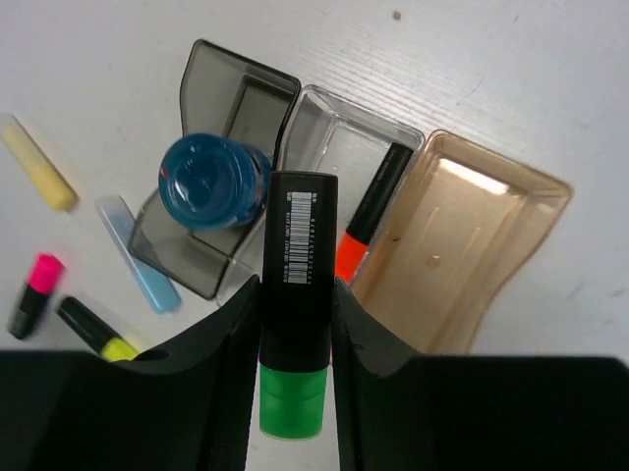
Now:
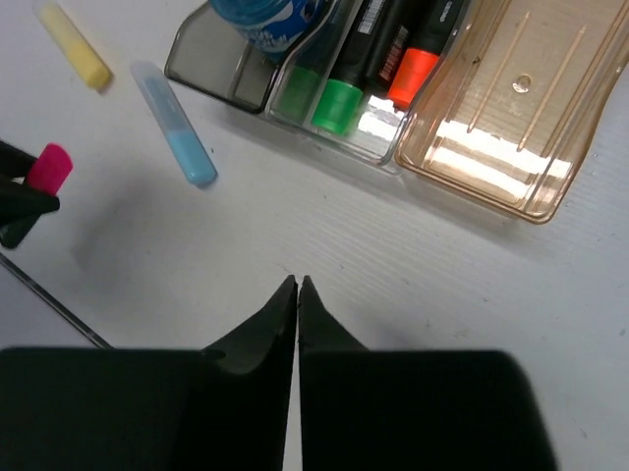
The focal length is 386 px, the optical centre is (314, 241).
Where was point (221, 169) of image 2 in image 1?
[185, 297]
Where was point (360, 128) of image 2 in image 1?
hidden
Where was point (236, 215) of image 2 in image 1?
hidden
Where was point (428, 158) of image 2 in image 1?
hidden
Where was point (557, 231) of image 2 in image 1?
hidden
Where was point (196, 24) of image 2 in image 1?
[153, 206]
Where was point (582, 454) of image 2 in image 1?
out of view
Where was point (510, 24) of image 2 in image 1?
[424, 212]
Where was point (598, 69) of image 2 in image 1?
[489, 260]
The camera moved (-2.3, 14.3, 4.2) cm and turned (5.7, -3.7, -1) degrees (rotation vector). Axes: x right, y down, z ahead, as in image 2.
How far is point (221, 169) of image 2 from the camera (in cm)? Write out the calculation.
In image 1: (185, 297)
Lens distortion: small
Without the rotation = (185, 297) rotated by (-5.7, 3.7, 1) degrees = (209, 333)
Disparity in y = 333 − 169 = 164 px
Pixels from centre = 333 − 241 = 92 px
Depth = (focal length × move down − pixels from centre × move ahead) ÷ disparity = (386 × 14.3 − 92 × 4.2) ÷ 164 = (5519.8 − 386.4) ÷ 164 = 5133.4 ÷ 164 = 31.3 cm
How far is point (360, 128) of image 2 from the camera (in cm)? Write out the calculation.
In image 1: hidden, so can't triangulate
Depth ≈ 26.9 cm
